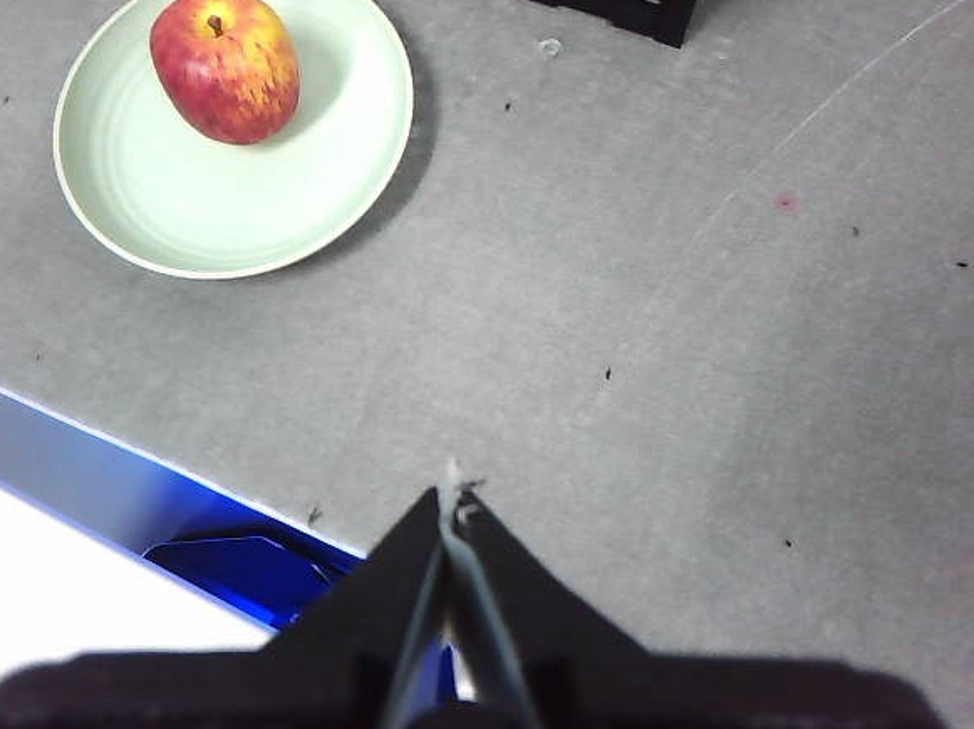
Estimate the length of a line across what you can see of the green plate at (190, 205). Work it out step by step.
Physical size ~ 19.5 cm
Opposite edges: (56, 119), (409, 119)
Size in pixels = 409 - 56 = 353 px
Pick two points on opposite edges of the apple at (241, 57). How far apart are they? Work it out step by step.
Physical size ~ 6.7 cm
Opposite edges: (168, 94), (286, 35)
Size in pixels = sqrt((286 - 168)**2 + (94 - 35)**2) = 132 px
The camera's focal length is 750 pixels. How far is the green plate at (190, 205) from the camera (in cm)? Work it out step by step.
Distance = focal length * physical size / size in pixels = 750 * 19.5 / 353 = 41.4 cm
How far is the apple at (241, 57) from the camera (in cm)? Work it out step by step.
Distance = focal length * physical size / size in pixels = 750 * 6.7 / 132 = 38.1 cm
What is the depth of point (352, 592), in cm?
9.1
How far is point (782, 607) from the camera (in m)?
0.344
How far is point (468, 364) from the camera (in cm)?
38.9
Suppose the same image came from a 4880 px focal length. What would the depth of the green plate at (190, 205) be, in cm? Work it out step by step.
Distance = focal length * physical size / size in pixels = 4880 * 19.5 / 353 = 269.6 cm
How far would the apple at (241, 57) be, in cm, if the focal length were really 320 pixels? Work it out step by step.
Distance = focal length * physical size / size in pixels = 320 * 6.7 / 132 = 16.2 cm
